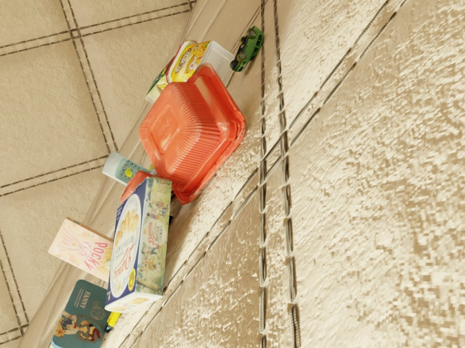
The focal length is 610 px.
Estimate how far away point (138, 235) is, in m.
0.94
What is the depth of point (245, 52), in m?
1.08
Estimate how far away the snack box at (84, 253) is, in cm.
129.2
